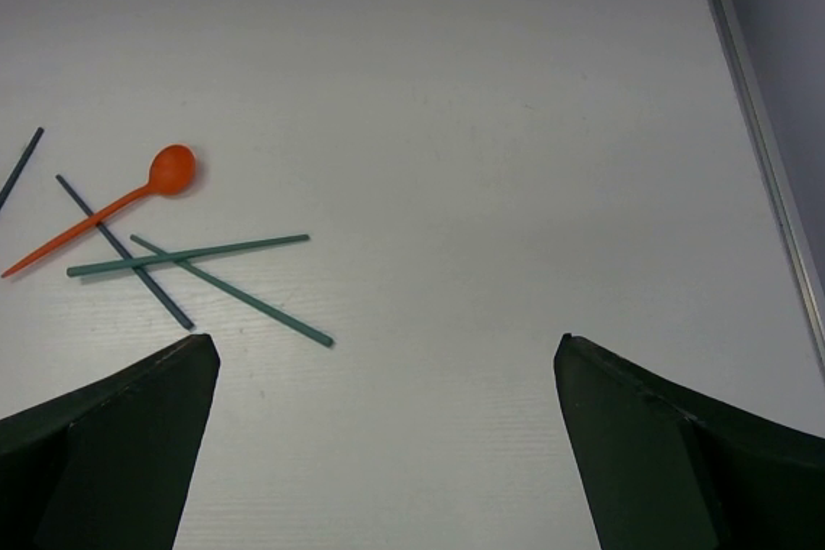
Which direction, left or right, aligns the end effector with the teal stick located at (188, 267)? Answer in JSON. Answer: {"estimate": "left"}
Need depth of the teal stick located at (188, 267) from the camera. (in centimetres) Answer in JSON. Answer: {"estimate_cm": 44.4}
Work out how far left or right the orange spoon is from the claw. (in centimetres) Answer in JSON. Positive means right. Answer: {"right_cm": -16.9}
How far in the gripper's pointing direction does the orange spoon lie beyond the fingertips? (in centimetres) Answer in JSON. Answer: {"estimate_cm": 27.5}
